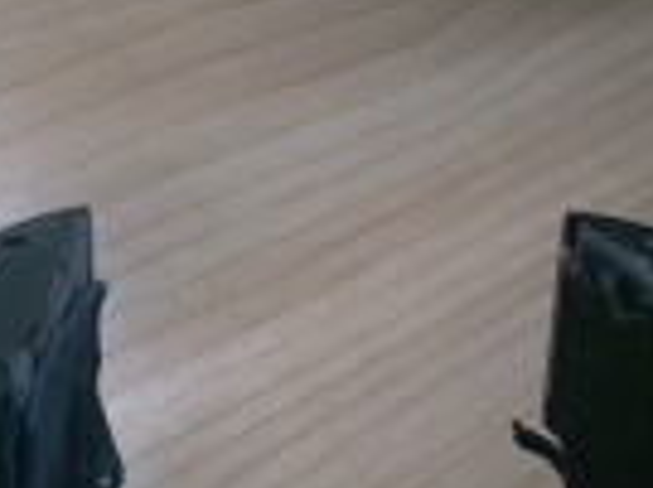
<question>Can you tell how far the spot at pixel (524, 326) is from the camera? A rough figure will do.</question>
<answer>~19 cm.</answer>
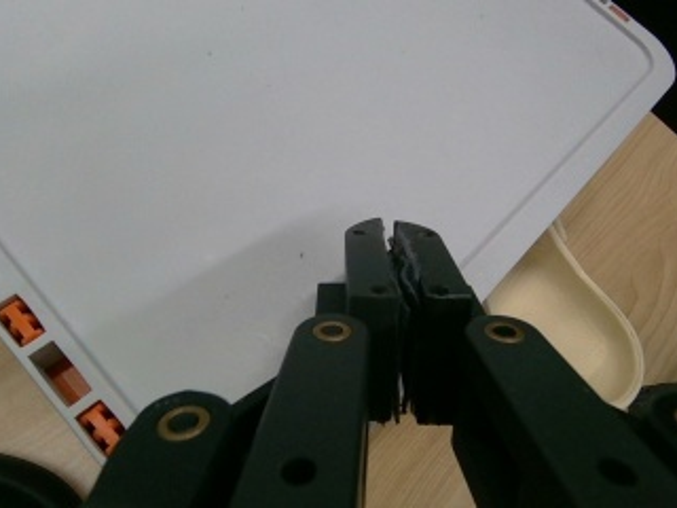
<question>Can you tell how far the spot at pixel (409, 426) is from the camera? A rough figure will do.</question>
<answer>~27 cm.</answer>
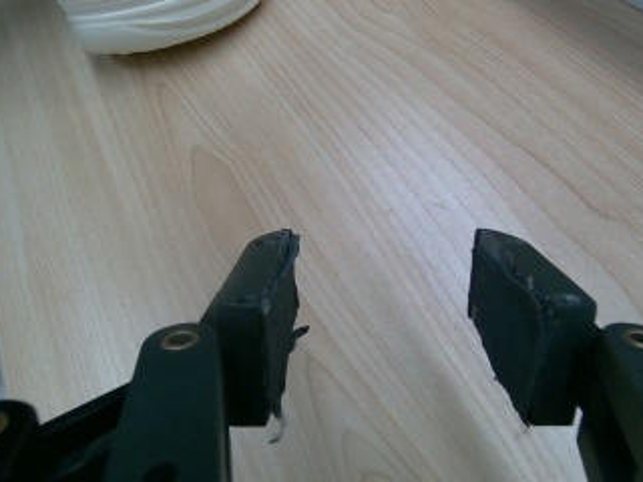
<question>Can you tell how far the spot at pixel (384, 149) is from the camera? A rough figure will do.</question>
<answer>~20 cm.</answer>
